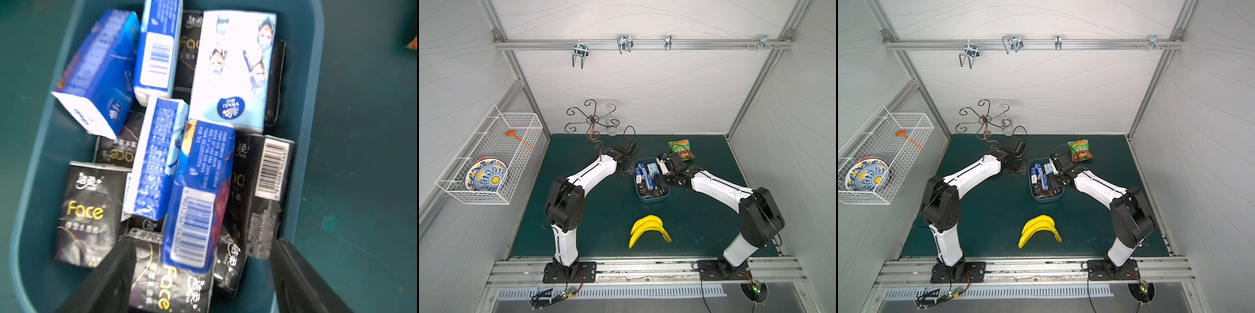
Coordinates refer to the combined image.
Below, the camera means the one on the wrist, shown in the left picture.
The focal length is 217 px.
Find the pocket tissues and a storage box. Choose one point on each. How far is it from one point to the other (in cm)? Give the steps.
Pocket tissues: at (233, 67), depth ≈ 14.8 cm
Storage box: at (314, 76), depth ≈ 12.9 cm
Offset in the image plane ≈ 4.6 cm
Depth offset = 14.8 − 12.9 = 1.9 cm
Straight-line distance = √(offset in the image plane² + depth offset²) = √(4.6² + 1.9²) = 5.0 cm
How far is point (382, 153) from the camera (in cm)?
17.6
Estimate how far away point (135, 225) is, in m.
0.157
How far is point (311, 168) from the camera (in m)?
0.180
